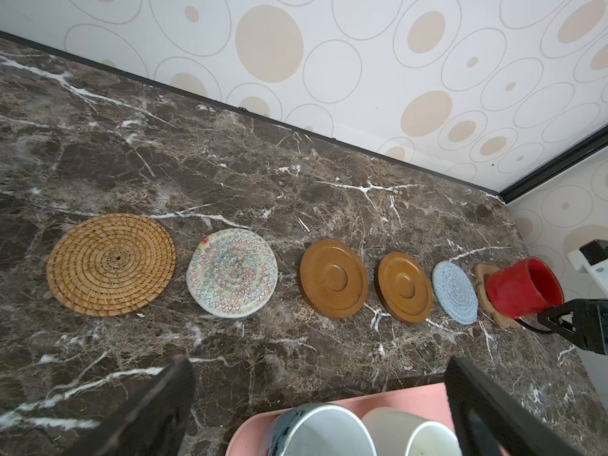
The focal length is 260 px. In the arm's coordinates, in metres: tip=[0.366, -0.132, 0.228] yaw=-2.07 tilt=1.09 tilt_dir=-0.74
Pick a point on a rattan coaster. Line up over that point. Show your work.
Rattan coaster: pixel (109, 269)
Going straight down, the gripper lands at: (227, 396)
Offset right in the image ≈ -0.136 m
Offset up in the image ≈ 0.103 m
Image right, in the arm's axes = (cos(yaw), sin(yaw)) = (cos(-2.07), sin(-2.07)) = (-0.479, -0.878)
Image up, in the arm's axes = (-sin(yaw), cos(yaw)) = (0.878, -0.479)
Move = offset right × image right + offset up × image up = -0.136 × (-0.479, -0.878) + 0.103 × (0.878, -0.479) = (0.156, 0.070) m
Goal = tip + move = (0.366, -0.132) + (0.156, 0.070) = (0.522, -0.062) m
Distance to move = √(0.156² + 0.070²) = 0.171 m
Lined up before the move (within 0.02 m)? 0.171 ≥ 0.02, so no
